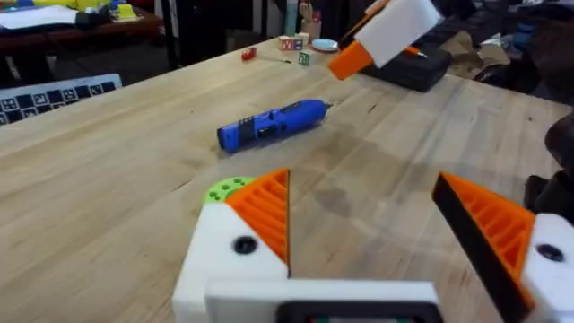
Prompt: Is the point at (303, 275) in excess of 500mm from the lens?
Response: No

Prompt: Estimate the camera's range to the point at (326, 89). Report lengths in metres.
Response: 0.722

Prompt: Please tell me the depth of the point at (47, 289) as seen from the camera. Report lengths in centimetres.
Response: 30.0

